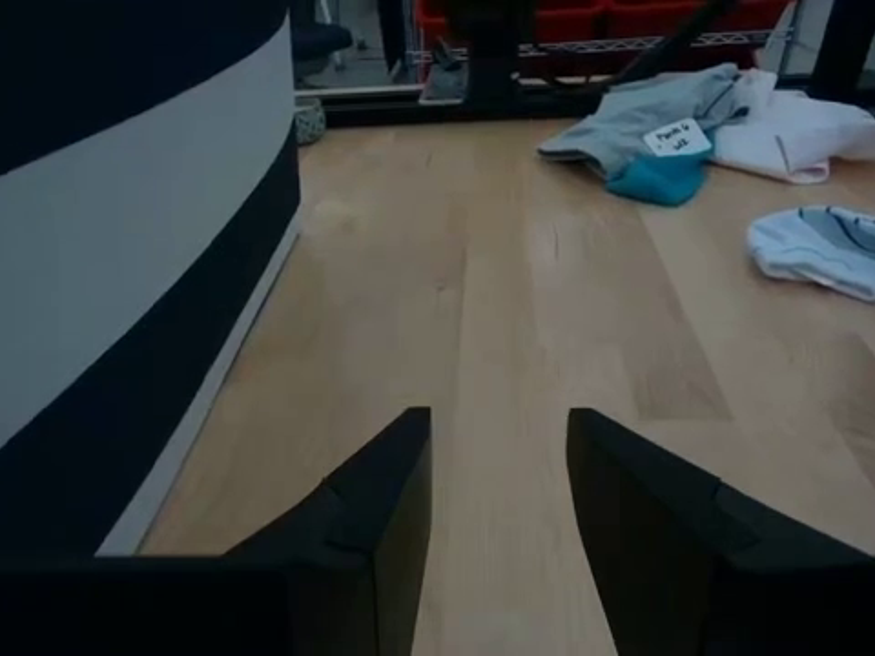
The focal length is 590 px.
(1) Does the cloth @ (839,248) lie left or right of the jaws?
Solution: right
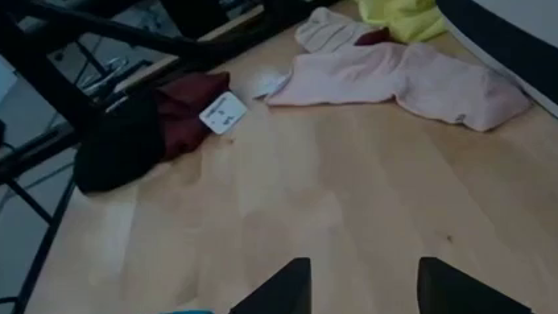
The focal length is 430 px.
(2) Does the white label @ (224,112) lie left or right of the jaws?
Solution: left
